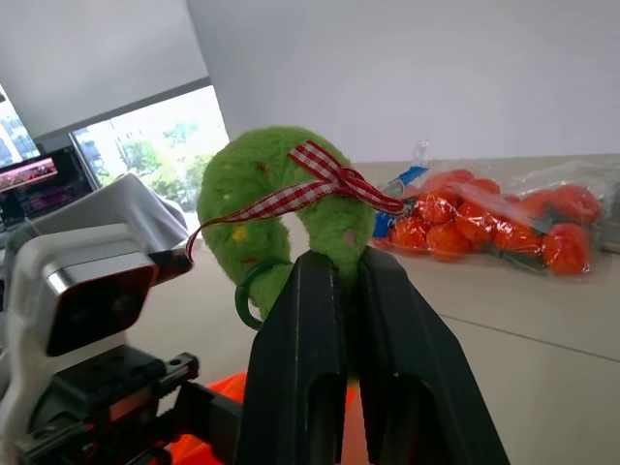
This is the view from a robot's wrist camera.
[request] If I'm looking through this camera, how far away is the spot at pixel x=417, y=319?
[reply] 6.7 centimeters
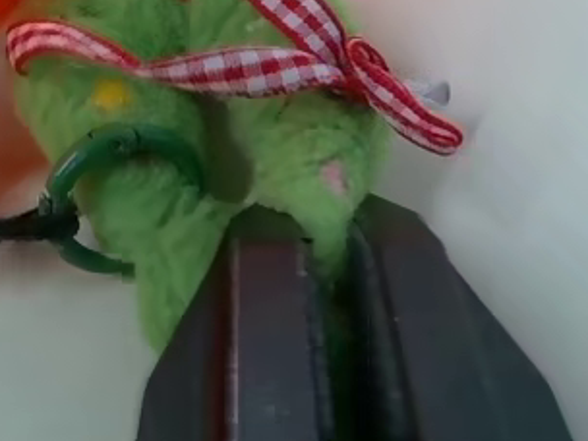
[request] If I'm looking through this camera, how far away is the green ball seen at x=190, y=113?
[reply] 9.8 centimeters
